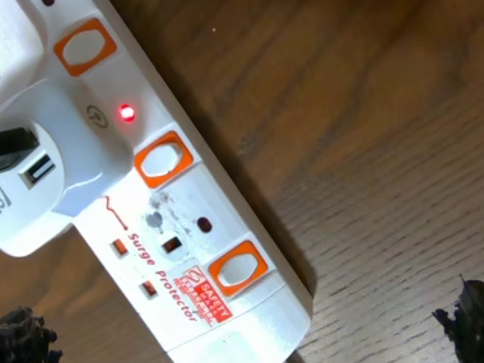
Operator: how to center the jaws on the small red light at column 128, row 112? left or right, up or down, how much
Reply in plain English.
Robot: Shift 0.042 metres left and 0.027 metres up.
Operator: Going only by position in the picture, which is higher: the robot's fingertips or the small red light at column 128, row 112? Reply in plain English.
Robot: The small red light at column 128, row 112 is higher in the picture.
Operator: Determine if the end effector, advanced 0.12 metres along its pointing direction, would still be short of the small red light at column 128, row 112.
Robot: no
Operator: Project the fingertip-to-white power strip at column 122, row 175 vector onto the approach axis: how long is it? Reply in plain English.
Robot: 0.066 metres or so.
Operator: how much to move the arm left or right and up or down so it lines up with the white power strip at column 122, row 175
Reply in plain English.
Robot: It needs 0.041 metres left and 0.010 metres up.
